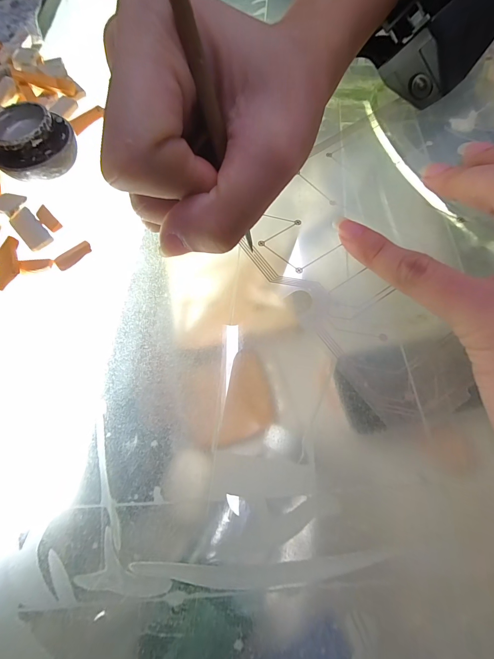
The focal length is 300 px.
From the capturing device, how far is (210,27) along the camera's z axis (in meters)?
0.07

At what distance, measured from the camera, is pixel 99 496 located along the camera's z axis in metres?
0.10

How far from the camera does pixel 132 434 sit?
0.10 m

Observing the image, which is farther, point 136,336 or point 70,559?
point 136,336

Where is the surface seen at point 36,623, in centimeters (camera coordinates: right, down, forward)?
(-5.7, 7.8, 8.4)

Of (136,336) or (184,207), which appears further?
(136,336)

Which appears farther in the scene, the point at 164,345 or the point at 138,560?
the point at 164,345

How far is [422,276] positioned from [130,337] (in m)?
0.10

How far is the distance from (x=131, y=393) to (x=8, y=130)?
0.14 metres

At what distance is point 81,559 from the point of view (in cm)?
8.9

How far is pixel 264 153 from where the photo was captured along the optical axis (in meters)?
0.08

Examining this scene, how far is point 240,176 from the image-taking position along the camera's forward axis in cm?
8.1

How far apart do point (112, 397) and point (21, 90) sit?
181 millimetres

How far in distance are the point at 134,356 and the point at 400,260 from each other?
0.10 m

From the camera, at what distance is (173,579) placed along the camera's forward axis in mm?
87

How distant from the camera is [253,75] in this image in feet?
0.25

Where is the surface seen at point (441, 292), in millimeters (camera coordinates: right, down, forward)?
(59, -12, 93)

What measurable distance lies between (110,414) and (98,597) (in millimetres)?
48

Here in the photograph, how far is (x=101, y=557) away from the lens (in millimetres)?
89

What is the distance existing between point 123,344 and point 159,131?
75 millimetres

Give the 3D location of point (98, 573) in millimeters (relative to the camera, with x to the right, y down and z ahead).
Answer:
(-42, 68, 88)
